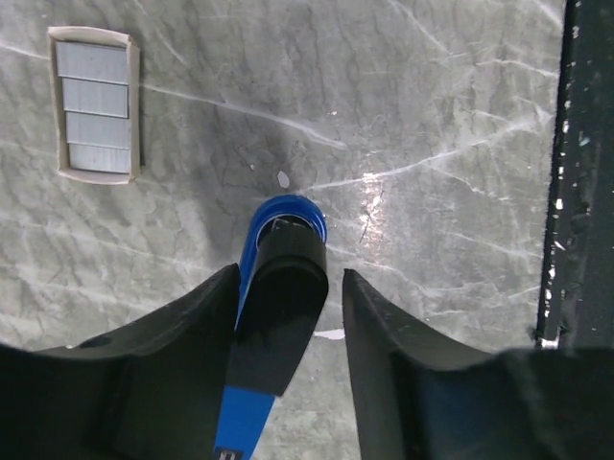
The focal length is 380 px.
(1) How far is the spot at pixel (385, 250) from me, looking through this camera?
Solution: 0.191 m.
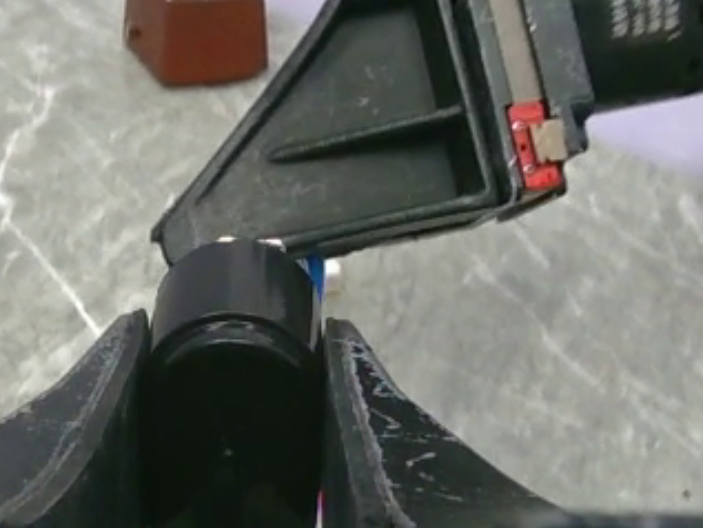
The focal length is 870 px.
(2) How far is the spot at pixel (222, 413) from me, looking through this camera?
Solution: 0.101 m.
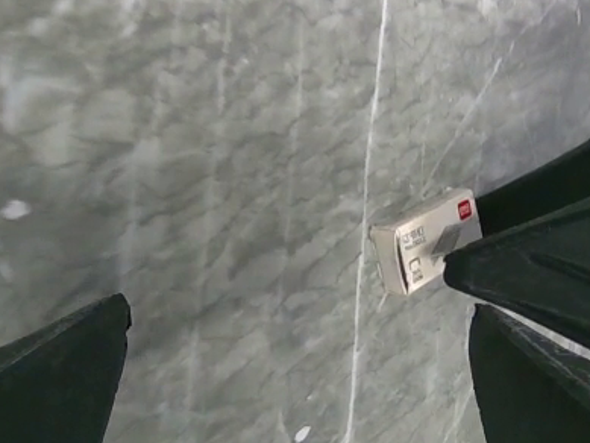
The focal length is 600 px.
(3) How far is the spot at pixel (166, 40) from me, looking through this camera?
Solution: 0.209 m.
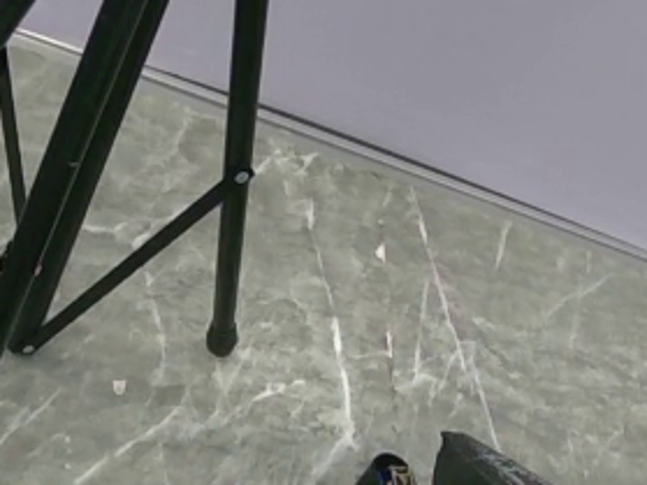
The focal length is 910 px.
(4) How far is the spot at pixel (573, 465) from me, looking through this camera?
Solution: 0.627 m.
